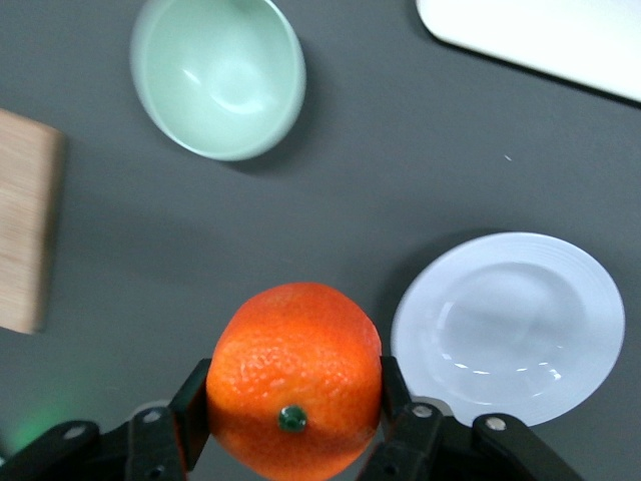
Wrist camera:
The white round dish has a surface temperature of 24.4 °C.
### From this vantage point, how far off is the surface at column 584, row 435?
about 17.8 inches

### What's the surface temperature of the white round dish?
The white round dish has a surface temperature of 24.4 °C.

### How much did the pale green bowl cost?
I can't tell the bowl's price from the photo.

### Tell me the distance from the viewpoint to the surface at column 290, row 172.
about 15.1 inches

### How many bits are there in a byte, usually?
Eight bits

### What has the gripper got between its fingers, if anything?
It appears to be holding an orange citrus fruit.

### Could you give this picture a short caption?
Gripper and fruit above a grey tabletop

